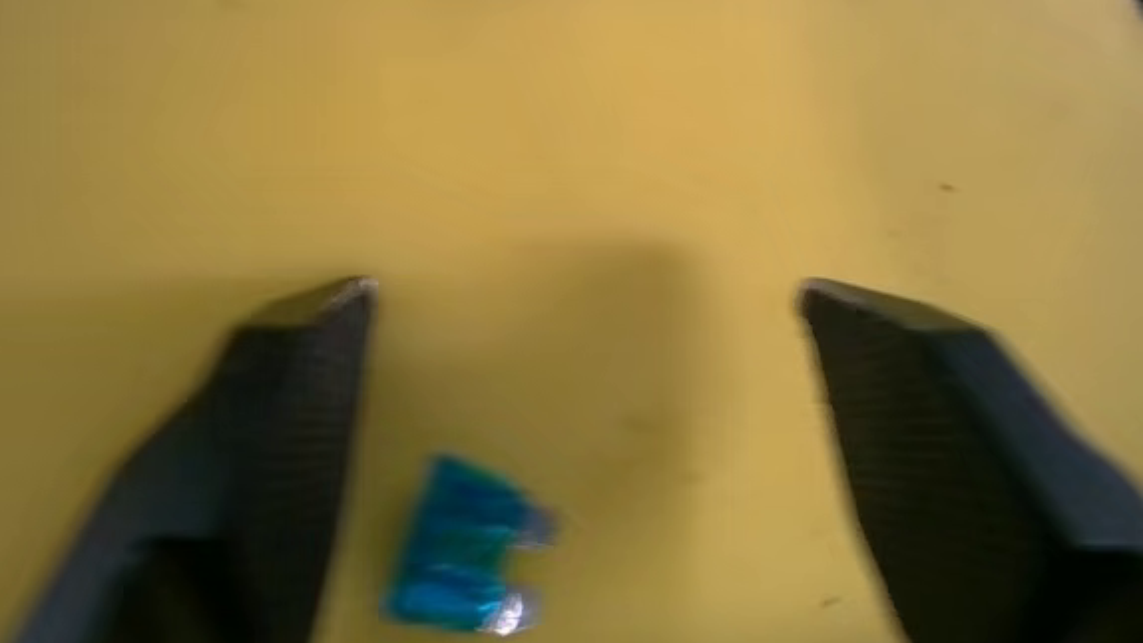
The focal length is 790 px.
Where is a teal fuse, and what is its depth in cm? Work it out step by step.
Pixel: (458, 574)
Endpoints: (452, 630), (497, 475)
Size in pixels = √((497 - 452)² + (630 - 475)²) = 161 px
Physical size ≈ 1.7 cm
Distance from the camera = focal length · physical size / size in pixels = 790 · 1.7 / 161 = 8.3 cm
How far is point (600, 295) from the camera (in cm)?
11.5
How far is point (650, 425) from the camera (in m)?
0.110
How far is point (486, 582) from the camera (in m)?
0.088
